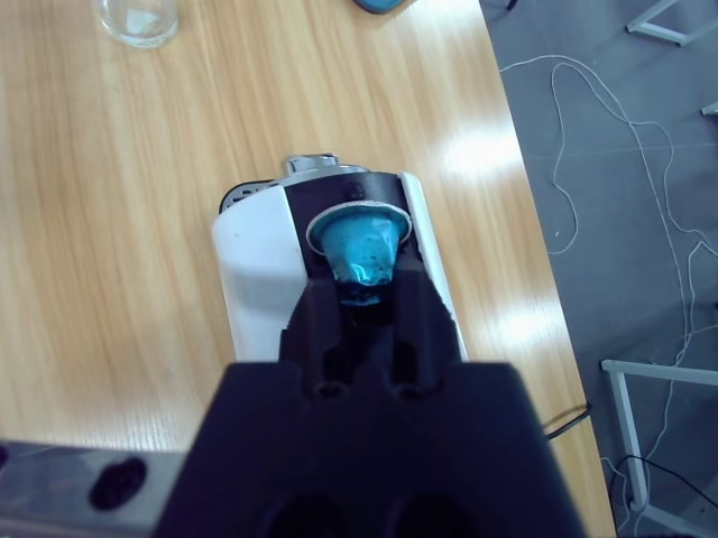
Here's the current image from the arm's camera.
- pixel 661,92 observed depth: 2.08 m
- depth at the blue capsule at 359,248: 0.11 m
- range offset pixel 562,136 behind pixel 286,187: 1.53 m
